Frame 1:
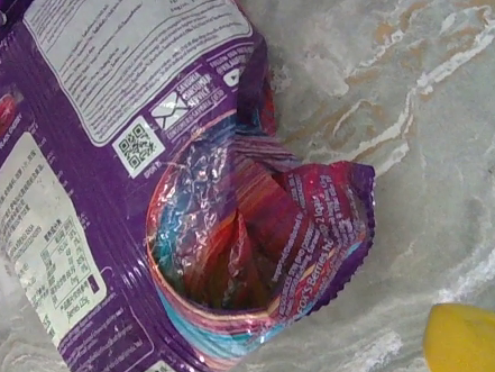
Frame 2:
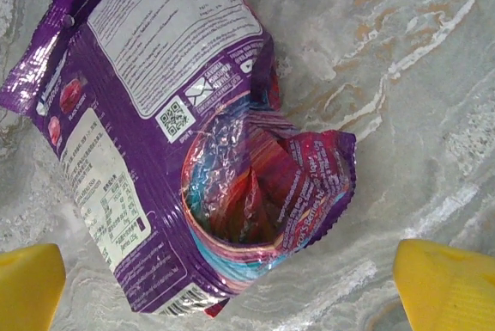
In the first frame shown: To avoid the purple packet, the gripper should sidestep right.
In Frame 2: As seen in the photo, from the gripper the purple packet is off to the left.
